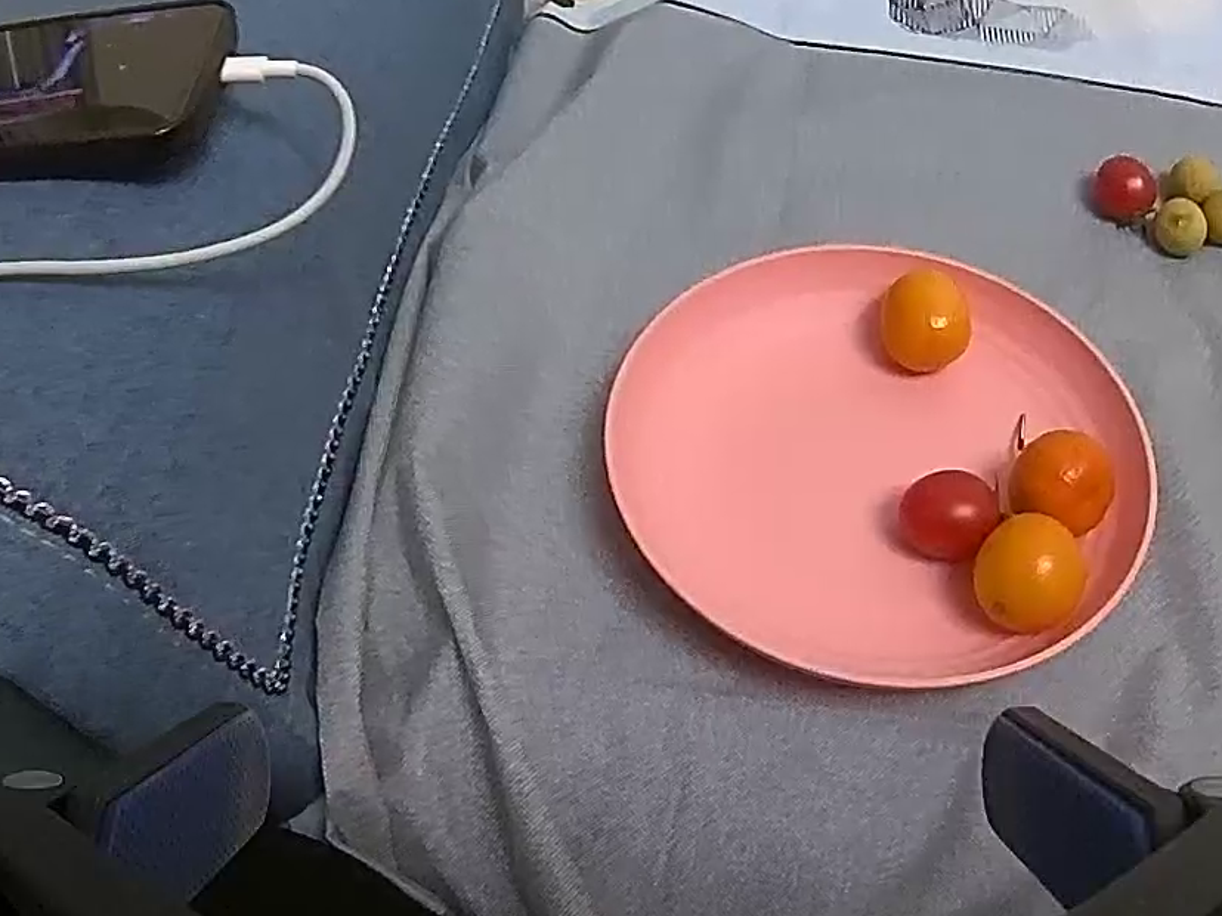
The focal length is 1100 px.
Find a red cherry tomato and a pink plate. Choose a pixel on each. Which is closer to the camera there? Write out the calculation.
Red cherry tomato: pixel (944, 511), depth ≈ 35.2 cm
Pink plate: pixel (764, 439), depth ≈ 39.9 cm
Depths: 35.2 < 39.9
Closer to the camera: red cherry tomato
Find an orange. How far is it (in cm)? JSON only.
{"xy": [1027, 572], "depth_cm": 33.0}
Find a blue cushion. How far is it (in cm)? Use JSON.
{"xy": [90, 492], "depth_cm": 24.4}
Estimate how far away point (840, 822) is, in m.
0.315
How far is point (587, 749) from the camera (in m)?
0.328
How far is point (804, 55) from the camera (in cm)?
56.8
